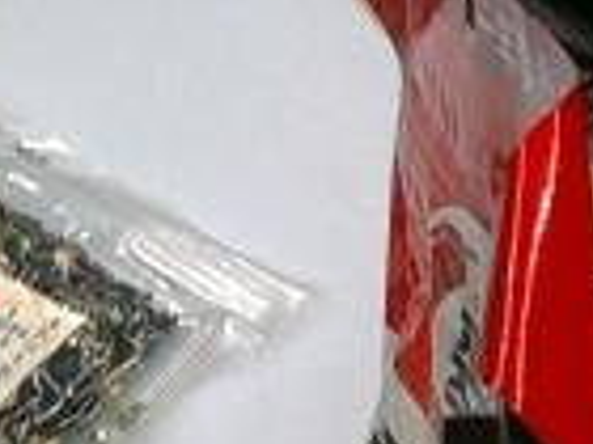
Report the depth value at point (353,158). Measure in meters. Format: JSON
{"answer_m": 0.448}

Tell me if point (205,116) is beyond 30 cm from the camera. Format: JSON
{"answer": true}

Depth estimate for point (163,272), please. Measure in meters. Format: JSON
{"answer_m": 0.368}

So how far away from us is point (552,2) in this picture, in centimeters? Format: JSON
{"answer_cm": 173.6}

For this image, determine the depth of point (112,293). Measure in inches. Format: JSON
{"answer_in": 14.1}

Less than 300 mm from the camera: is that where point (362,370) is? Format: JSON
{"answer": false}

